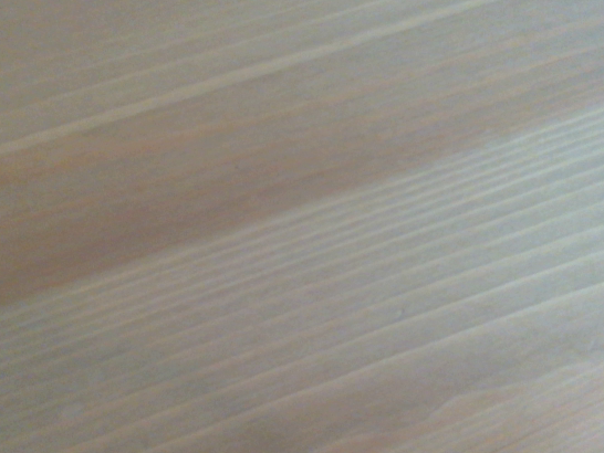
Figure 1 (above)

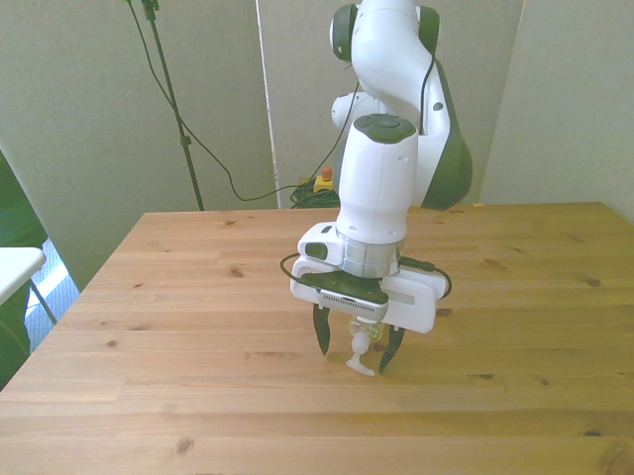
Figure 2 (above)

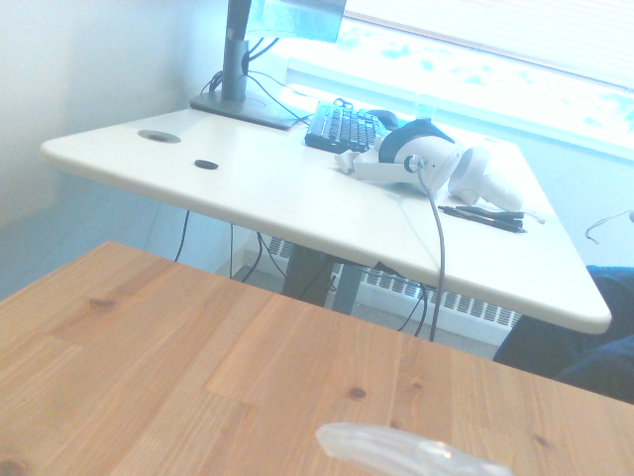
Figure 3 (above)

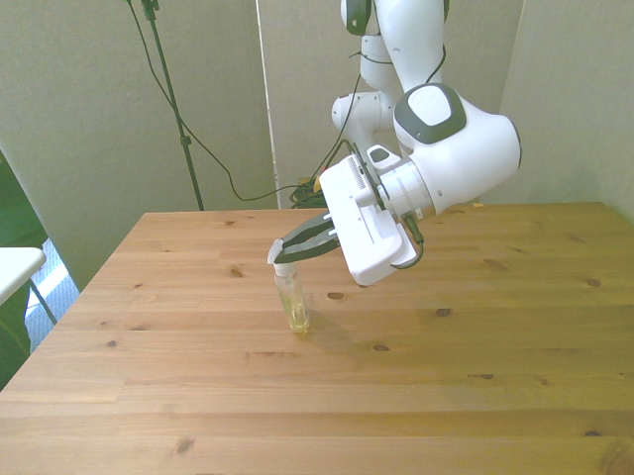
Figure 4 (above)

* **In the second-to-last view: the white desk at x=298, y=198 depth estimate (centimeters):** 94.4
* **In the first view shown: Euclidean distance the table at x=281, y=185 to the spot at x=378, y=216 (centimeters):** 2.5
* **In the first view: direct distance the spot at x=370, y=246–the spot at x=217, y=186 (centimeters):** 3.9
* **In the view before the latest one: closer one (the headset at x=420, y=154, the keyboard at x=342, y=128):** headset
